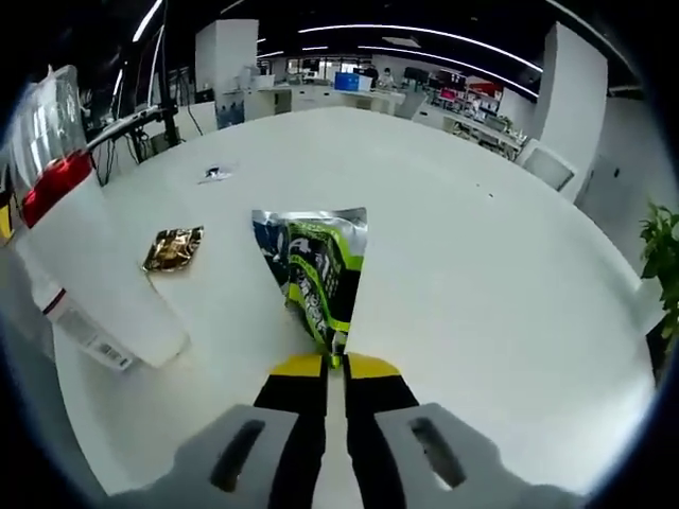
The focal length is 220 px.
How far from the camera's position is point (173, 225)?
0.649 ft

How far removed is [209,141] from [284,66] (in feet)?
17.220

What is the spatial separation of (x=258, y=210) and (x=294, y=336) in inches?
5.68

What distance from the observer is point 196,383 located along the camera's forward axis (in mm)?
97

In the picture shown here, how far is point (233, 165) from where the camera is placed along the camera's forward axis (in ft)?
1.016

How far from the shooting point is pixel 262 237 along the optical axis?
0.626ft

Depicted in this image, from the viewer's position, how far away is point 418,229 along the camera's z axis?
21.9 centimetres

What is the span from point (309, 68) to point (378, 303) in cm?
570.1

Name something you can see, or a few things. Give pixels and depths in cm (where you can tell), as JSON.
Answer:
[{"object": "green-and-silver sachet", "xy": [316, 269]}, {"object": "red-banded clear cap", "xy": [53, 133]}, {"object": "white counter", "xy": [477, 233], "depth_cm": 22.7}]

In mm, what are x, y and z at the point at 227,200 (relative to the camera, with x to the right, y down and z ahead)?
(-129, -62, 234)

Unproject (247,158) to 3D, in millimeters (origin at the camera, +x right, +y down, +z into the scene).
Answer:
(-152, -163, 333)

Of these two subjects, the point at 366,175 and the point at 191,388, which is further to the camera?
the point at 366,175

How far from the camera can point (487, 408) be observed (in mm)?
94

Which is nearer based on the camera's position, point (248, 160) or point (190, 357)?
point (190, 357)

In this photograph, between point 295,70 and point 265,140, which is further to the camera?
point 295,70

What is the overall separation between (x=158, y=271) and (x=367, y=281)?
0.594ft

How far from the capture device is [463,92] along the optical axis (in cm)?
307.8

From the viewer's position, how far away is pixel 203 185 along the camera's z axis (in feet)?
0.863
